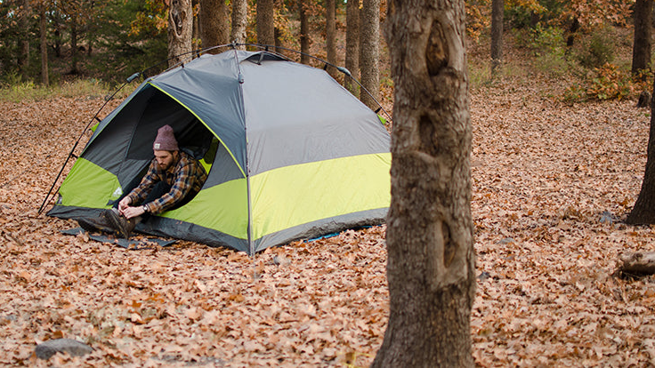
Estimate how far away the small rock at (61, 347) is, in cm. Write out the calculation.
Edge pixels: (34, 353), (92, 348)
Real span ~ 34.7 cm
Apparent span = sqrt((92 - 34)**2 + (353 - 348)**2) = 58 px
Focal length ~ 590 px
Distance = focal length * real span / apparent span = 590 * 34.7 / 58 = 353.0 cm
